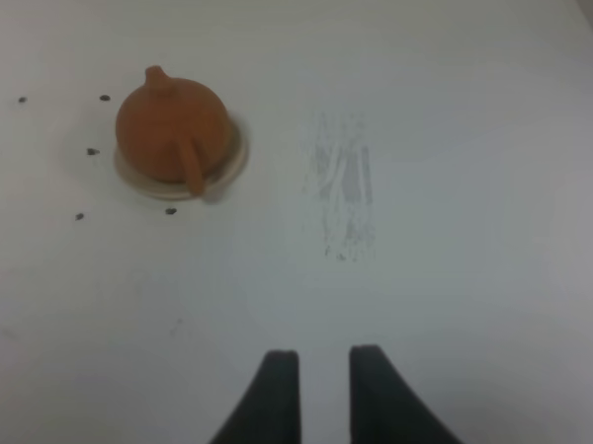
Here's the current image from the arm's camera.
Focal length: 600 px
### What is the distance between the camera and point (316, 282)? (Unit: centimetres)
43.3

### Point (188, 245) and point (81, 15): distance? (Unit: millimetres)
337

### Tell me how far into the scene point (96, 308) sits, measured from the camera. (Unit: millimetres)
423

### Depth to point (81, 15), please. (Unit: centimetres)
64.5

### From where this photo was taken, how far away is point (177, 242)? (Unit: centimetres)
45.7

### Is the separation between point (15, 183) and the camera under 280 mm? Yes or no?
no

